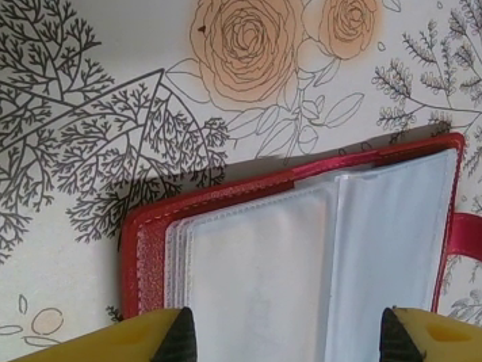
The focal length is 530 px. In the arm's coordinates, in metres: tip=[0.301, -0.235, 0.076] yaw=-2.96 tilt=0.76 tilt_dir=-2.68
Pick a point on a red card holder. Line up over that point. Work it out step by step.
Red card holder: at (473, 236)
Where the gripper would land: (144, 238)
Offset right in the image ~ 0.158 m
Offset up in the image ~ -0.050 m
Image right, in the arm's axes = (cos(yaw), sin(yaw)) = (cos(-2.96), sin(-2.96)) = (-0.984, -0.181)
Image up, in the arm's axes = (-sin(yaw), cos(yaw)) = (0.181, -0.984)
Move = offset right * image right + offset up * image up = 0.158 * (-0.984, -0.181) + (-0.050) * (0.181, -0.984) = (-0.165, 0.021) m
Goal = tip + move = (0.301, -0.235) + (-0.165, 0.021) = (0.136, -0.214) m
Length of the move = sqrt((-0.165)**2 + 0.021**2) = 0.166 m
Lined up already (within 0.02 m)? 0.166 >= 0.02, so no
